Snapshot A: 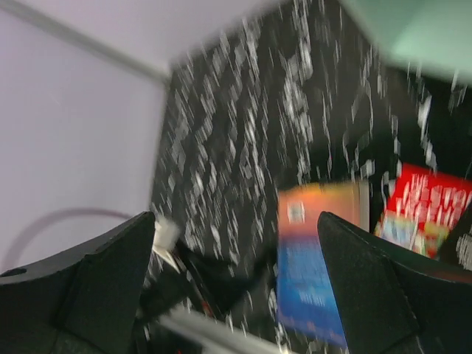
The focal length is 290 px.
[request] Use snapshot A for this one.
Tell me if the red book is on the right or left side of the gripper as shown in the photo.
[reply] Right
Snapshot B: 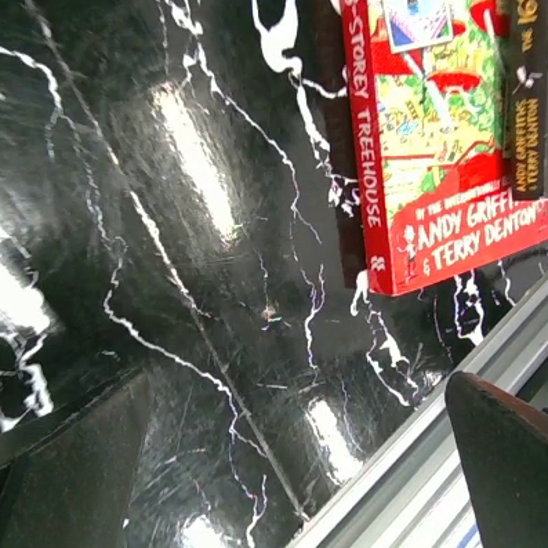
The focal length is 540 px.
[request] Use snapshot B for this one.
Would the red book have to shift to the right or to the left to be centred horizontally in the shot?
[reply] Left
